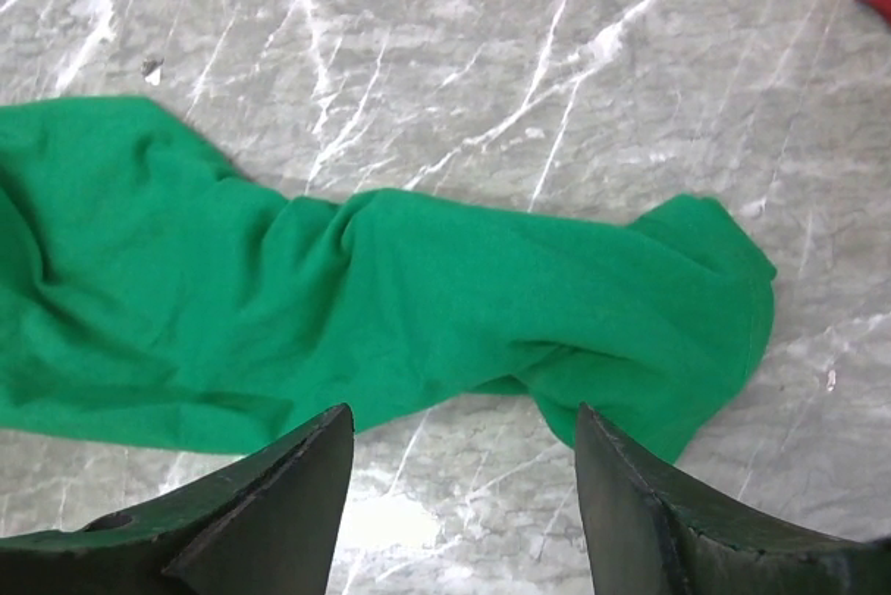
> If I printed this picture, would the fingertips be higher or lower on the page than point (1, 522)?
higher
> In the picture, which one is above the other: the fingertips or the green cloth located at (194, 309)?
the green cloth located at (194, 309)
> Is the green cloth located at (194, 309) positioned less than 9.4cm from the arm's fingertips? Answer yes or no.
no
